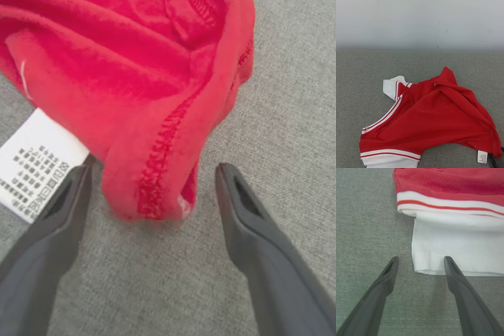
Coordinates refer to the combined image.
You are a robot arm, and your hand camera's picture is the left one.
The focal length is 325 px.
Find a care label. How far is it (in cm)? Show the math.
Location: (32, 163)
Opposite edges: (0, 203), (63, 128)
Size in the image = sqrt((63 - 0)^2 + (203 - 128)^2) = 98 px
True size: about 3.5 cm
Distance = focal length * true size / size in the image = 325 * 3.5 / 98 = 11.6 cm
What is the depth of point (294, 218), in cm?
12.4
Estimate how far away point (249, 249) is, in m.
0.084
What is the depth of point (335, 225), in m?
0.124
